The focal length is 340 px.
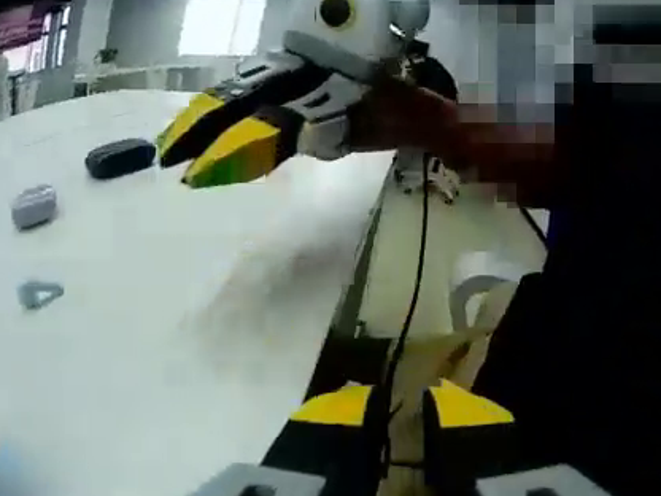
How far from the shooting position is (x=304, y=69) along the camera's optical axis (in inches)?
7.99

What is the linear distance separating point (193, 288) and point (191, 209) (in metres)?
0.109

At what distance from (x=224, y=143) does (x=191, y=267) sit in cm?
9.3

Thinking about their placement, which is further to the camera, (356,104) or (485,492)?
(356,104)

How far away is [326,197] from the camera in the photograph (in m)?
0.331

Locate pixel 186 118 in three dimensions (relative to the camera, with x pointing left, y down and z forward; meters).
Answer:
(0.076, -0.063, 0.150)

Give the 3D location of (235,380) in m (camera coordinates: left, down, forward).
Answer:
(0.044, 0.058, 0.137)

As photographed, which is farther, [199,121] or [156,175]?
[156,175]

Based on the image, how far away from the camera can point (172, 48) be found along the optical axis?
426.9 centimetres

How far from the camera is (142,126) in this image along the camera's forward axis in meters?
0.519

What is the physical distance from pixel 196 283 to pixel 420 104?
21.1cm

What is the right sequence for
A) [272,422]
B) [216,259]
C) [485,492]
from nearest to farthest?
[485,492] → [272,422] → [216,259]

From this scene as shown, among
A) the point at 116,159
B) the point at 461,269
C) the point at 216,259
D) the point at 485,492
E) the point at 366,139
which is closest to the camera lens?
the point at 485,492

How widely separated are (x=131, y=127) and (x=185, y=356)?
538mm

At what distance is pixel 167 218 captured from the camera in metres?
0.251

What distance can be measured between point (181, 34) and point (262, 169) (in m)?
5.739

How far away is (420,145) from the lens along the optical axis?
273 mm

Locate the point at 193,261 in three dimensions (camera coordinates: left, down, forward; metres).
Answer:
(0.092, 0.010, 0.208)

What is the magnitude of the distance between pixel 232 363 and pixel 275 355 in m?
0.021

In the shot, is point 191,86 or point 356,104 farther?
point 191,86

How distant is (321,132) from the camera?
0.175m

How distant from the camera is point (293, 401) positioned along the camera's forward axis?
0.431ft

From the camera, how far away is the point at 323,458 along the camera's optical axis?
0.071m
